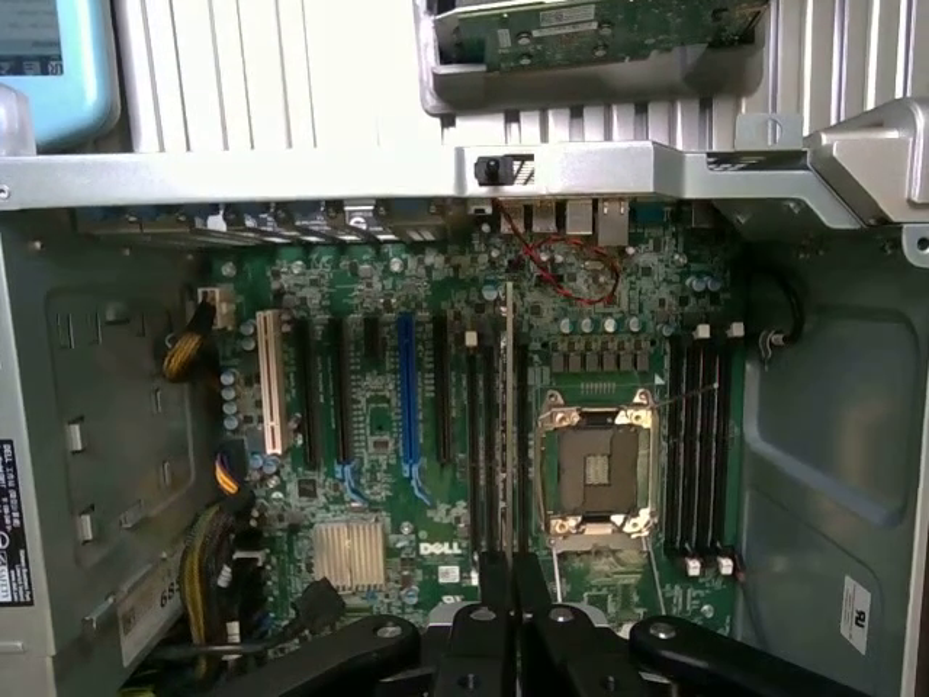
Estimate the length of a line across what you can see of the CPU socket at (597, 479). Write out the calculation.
Physical size ~ 8.6 cm
Endpoints: (597, 407), (597, 543)
Apparent size = 543 - 407 = 136 px
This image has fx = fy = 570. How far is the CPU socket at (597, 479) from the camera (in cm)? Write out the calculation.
Depth = focal length * physical size / apparent size = 570 * 8.6 / 136 = 36.0 cm
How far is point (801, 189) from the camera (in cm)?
20.5
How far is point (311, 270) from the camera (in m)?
0.343
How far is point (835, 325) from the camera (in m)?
0.270
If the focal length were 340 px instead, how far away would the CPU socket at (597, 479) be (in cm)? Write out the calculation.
Depth = focal length * physical size / apparent size = 340 * 8.6 / 136 = 21.5 cm
